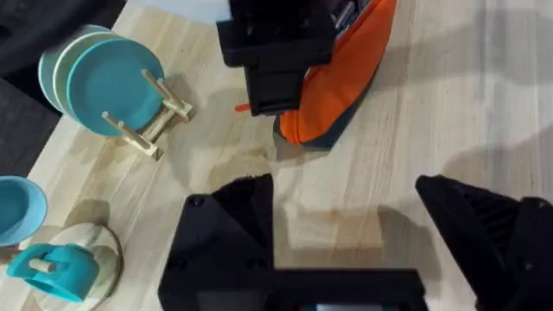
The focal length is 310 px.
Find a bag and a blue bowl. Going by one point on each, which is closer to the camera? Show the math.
Bag: at (346, 79), depth ≈ 32.8 cm
Blue bowl: at (13, 212), depth ≈ 27.6 cm
Depths: 27.6 < 32.8
Answer: blue bowl
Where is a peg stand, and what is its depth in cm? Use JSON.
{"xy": [41, 264], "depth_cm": 25.8}
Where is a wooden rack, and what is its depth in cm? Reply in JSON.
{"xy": [154, 132], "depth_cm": 40.4}
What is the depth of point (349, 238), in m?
0.329
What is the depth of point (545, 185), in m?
0.322
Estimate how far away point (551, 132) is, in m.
0.341
